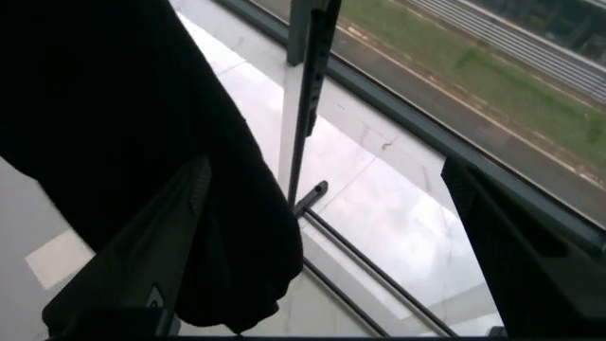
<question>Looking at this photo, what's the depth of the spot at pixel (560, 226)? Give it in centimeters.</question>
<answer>about 120.9 cm</answer>
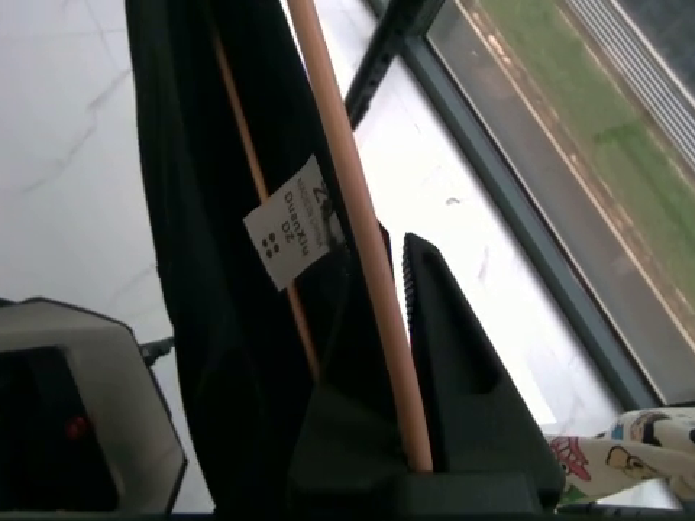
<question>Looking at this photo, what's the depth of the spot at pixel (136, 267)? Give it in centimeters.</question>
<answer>about 112.4 cm</answer>
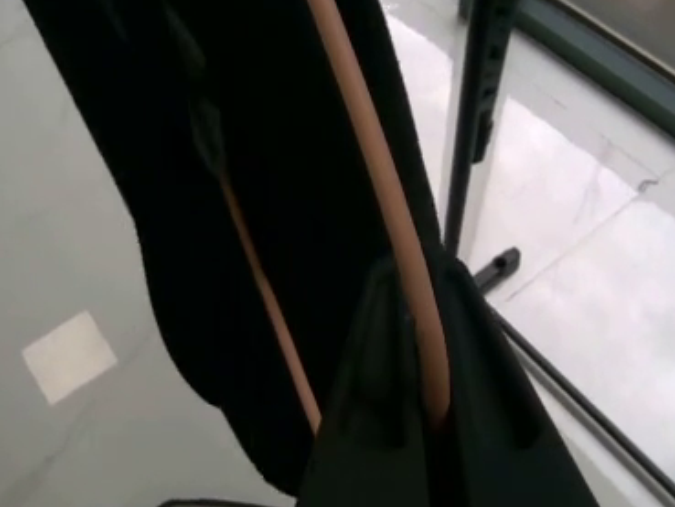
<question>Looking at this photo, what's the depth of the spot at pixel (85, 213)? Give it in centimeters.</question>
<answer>about 137.8 cm</answer>
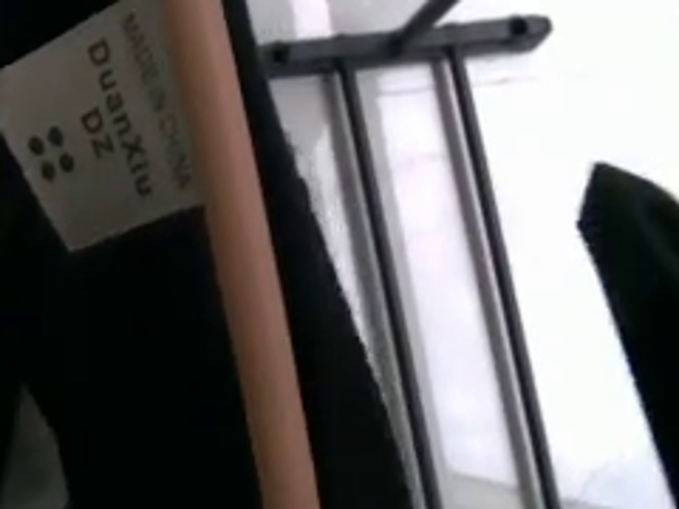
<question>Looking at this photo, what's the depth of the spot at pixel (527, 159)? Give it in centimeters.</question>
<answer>about 128.2 cm</answer>
